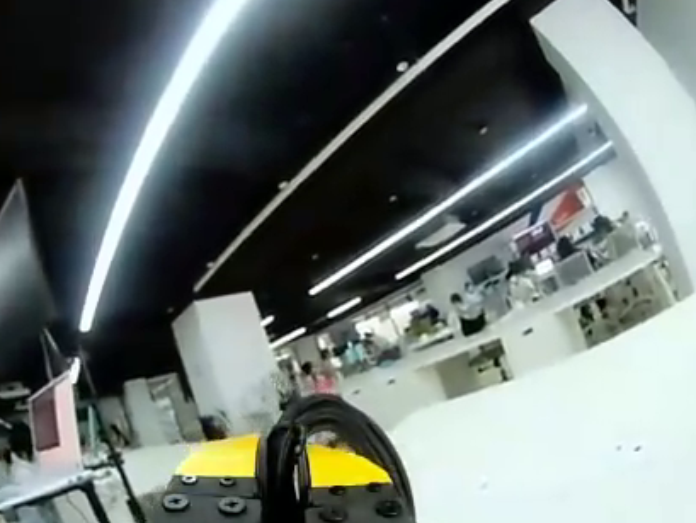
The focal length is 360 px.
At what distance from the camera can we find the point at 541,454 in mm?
428

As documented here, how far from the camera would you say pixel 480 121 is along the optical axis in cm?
361.9

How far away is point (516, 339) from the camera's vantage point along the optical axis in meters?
2.243

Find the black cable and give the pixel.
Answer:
[293,450]

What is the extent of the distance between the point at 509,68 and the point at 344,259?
3449 mm

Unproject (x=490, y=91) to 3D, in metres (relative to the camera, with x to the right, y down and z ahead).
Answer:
(1.501, -1.708, 3.159)

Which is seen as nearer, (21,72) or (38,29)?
(38,29)

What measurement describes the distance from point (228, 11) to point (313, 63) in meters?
0.954

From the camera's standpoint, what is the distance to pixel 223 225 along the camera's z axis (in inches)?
149.50

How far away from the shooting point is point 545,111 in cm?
367.0

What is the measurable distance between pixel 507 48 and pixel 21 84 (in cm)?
376.2

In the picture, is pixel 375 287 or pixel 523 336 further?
pixel 375 287

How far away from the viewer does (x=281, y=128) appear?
2.861m

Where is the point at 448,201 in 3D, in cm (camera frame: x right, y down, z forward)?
(142.8, -84.0, 491.0)

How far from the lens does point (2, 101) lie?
1.305 metres

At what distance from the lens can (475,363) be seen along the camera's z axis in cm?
315.8

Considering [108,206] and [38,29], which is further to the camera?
[108,206]

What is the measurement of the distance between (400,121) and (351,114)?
590 millimetres
